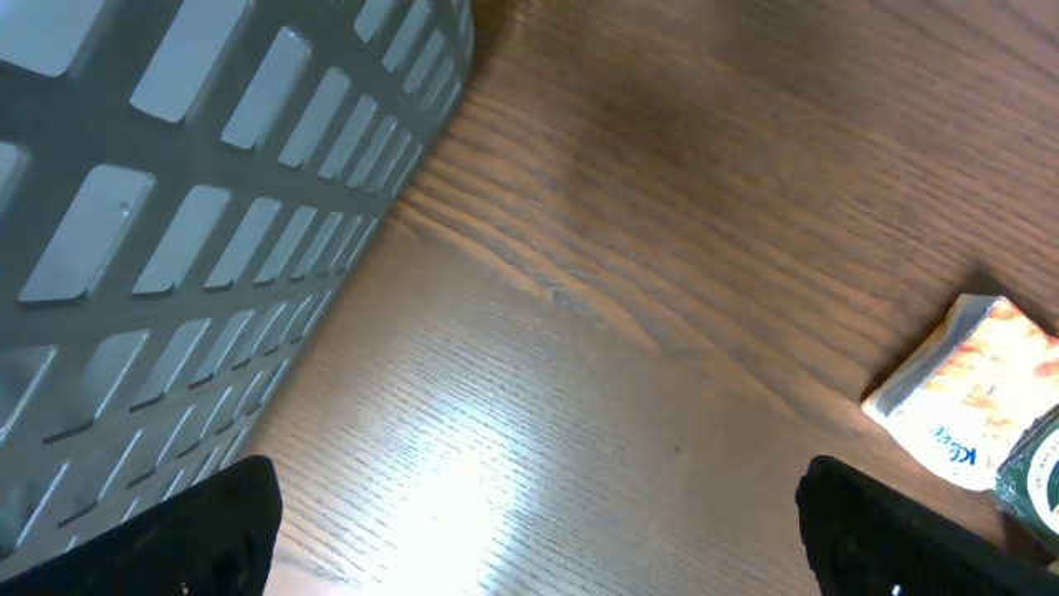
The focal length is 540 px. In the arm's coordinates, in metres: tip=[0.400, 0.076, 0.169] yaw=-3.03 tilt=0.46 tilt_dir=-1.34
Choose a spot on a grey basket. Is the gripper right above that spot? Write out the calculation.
Grey basket: at (222, 123)
Where the gripper would land: (551, 365)
Gap right in the picture ≈ -0.060 m
Gap up in the picture ≈ 0.067 m
Picture right, in the arm's axes = (cos(yaw), sin(yaw)) = (cos(-3.03), sin(-3.03)) = (-0.994, -0.111)
Picture up, in the arm's axes = (-sin(yaw), cos(yaw)) = (0.111, -0.994)
Move = gap right × picture right + gap up × picture up = -0.060 × (-0.994, -0.111) + 0.067 × (0.111, -0.994) = (0.067, -0.060) m
New position = tip + move = (0.400, 0.076) + (0.067, -0.060) = (0.467, 0.016) m
Distance to move = √(0.067² + (-0.060)²) = 0.090 m
Lined up (within 0.02 m)? 0.090 ≥ 0.02, so no
